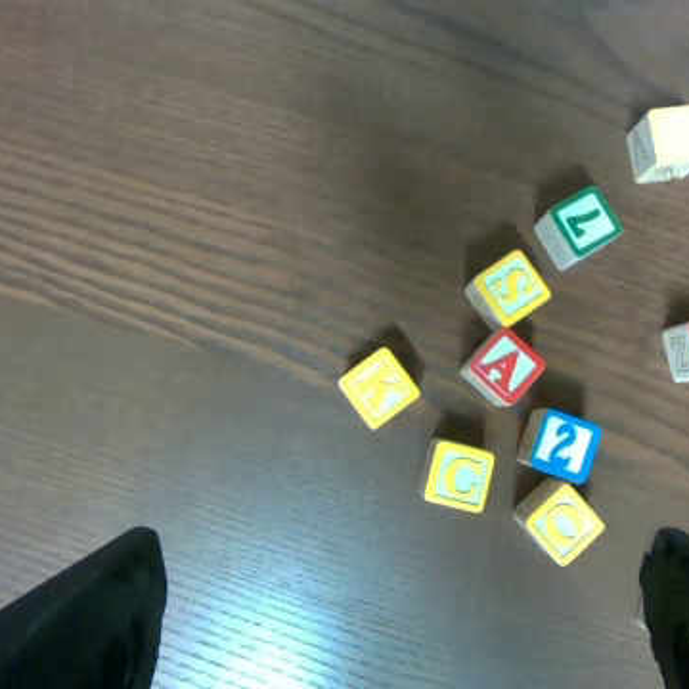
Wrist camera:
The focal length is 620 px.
If the block at (668, 136) stays put and the yellow cube at (379, 389) is nudged so they touch, which way is the yellow cube at (379, 389) nudged, left or right, as the camera sees it?
Right.

Because of the block at (668, 136), which side of the frame is the safe lane, left or right?
Left.

If you slide a sheet of paper down over the printed photo from its top edge, which of the yellow cube at (379, 389) or the block at (668, 136) gets hidden first?
The block.

